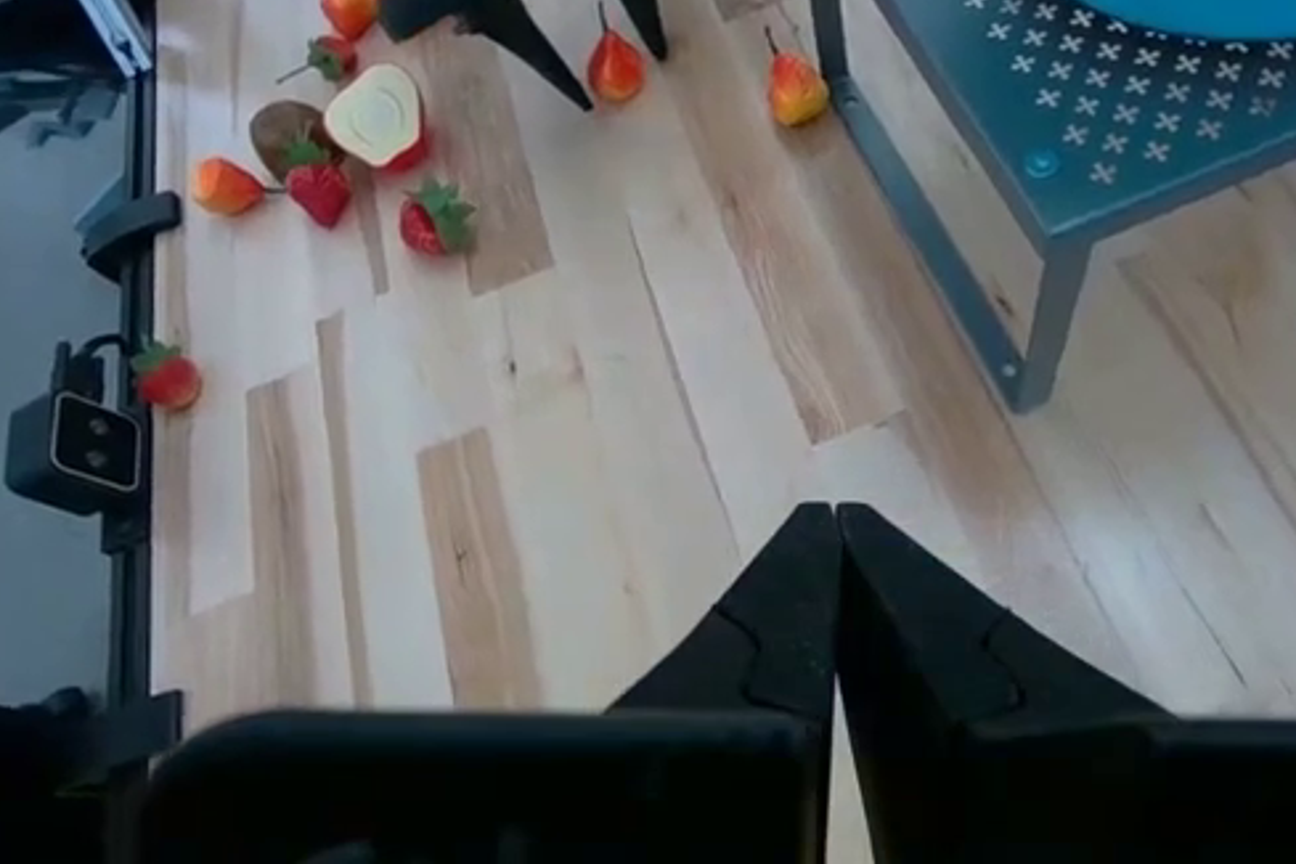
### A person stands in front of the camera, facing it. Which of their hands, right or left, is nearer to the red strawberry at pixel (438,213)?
right

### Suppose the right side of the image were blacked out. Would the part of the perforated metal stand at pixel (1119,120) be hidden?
yes

